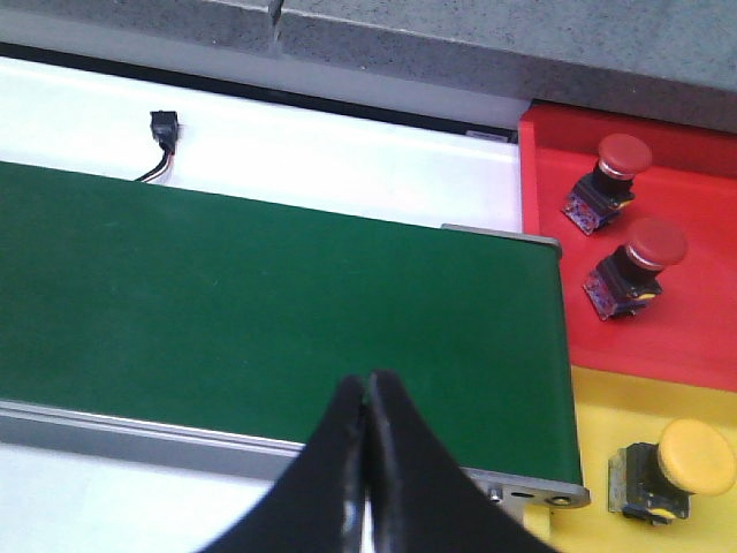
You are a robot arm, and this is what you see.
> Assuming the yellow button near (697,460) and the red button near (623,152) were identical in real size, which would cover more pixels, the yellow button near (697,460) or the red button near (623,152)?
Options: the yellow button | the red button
the yellow button
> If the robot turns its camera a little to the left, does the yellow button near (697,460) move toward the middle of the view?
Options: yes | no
no
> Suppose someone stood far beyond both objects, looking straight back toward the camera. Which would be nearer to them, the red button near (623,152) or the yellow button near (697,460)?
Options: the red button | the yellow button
the red button
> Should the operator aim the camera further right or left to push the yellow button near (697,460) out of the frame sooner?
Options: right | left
left
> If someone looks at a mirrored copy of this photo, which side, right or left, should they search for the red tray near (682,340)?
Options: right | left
left
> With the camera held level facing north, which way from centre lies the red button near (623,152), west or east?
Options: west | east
east
